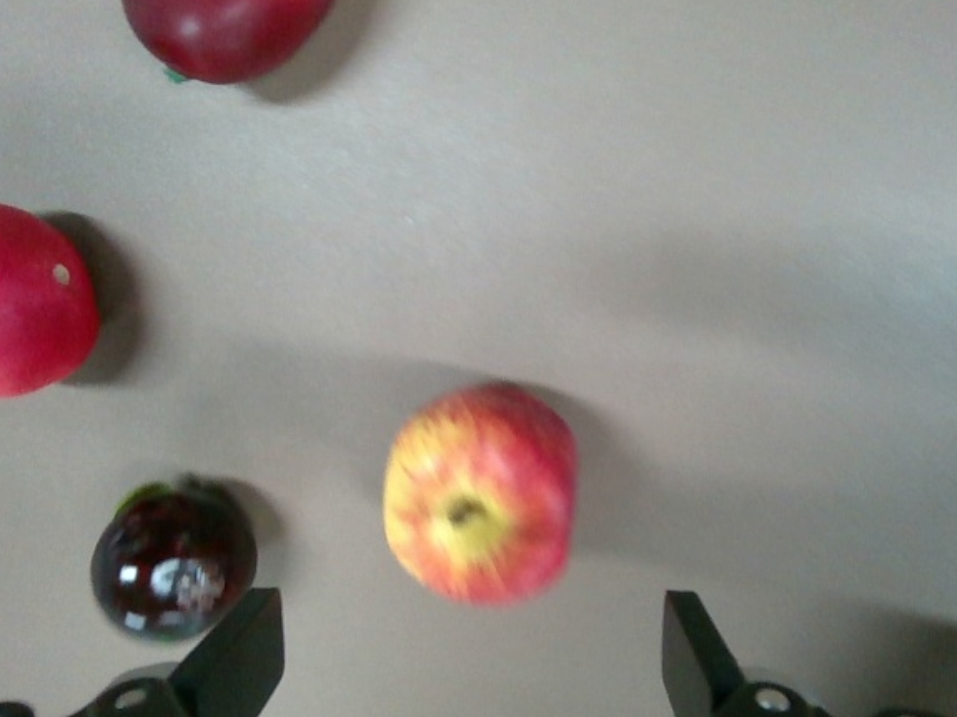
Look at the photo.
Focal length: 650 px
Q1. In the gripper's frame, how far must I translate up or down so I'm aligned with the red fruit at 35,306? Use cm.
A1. Up: 8.3 cm.

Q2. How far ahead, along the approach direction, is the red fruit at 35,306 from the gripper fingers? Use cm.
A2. Roughly 7.3 cm.

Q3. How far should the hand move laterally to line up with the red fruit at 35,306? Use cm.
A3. Left: 16.2 cm.

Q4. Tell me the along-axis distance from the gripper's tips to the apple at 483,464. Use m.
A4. Roughly 0.038 m.

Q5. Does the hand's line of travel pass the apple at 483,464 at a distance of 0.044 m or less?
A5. Yes.

